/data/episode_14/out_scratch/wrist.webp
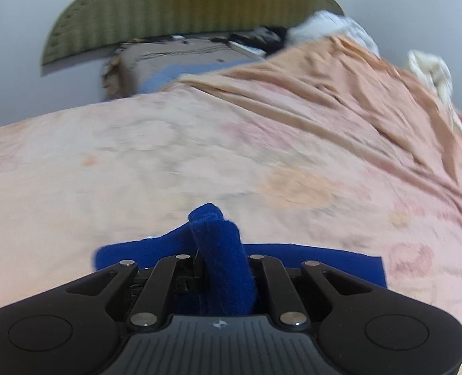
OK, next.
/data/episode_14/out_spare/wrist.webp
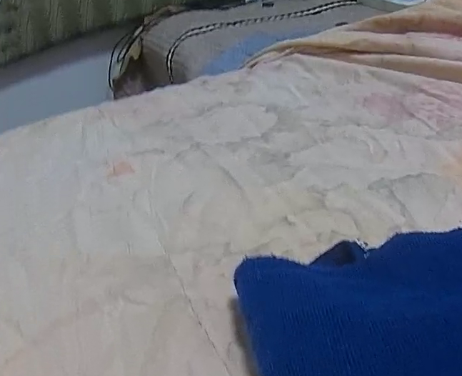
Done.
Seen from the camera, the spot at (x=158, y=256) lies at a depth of 12.3 inches.
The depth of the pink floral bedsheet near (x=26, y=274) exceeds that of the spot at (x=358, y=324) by 5.3 inches.
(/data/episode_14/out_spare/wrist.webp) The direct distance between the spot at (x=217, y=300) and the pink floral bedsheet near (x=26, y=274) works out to 5.4 inches.
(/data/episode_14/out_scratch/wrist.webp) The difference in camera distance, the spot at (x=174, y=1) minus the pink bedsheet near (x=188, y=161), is 25.1 inches.
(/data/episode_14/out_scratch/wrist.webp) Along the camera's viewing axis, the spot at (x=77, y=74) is 39.3 inches out.
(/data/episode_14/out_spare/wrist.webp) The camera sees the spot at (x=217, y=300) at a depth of 10.6 inches.
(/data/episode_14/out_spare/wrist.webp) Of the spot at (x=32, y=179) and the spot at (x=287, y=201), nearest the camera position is the spot at (x=287, y=201).
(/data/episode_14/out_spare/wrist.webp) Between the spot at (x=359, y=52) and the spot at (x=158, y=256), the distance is 14.6 inches.
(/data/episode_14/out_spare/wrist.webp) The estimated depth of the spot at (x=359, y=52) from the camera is 22.6 inches.
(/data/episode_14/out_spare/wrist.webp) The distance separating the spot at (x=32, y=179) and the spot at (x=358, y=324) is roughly 14.1 inches.
